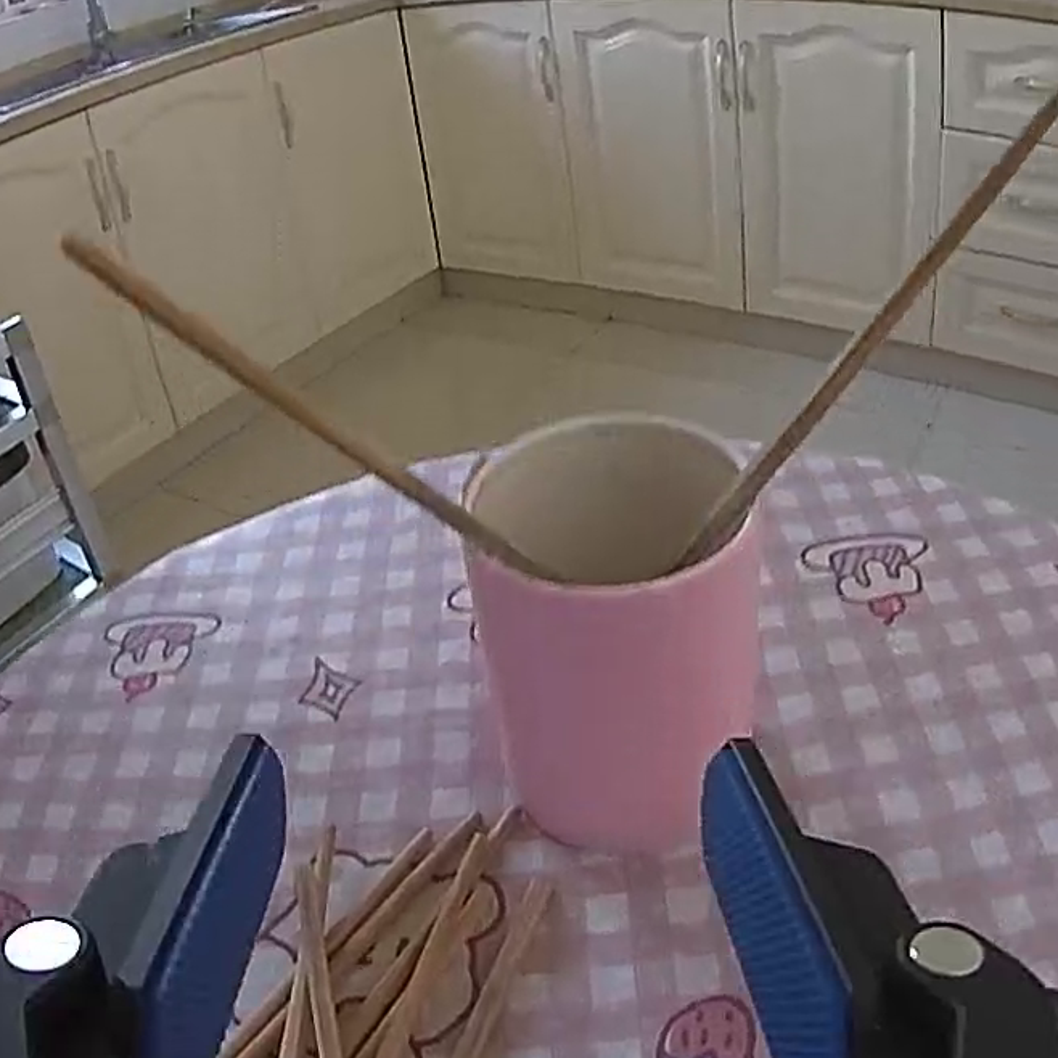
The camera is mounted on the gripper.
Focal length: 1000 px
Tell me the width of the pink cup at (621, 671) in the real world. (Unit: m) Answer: 0.075m.
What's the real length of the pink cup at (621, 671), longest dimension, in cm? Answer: 13.0cm.
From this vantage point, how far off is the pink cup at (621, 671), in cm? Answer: 24.5cm.
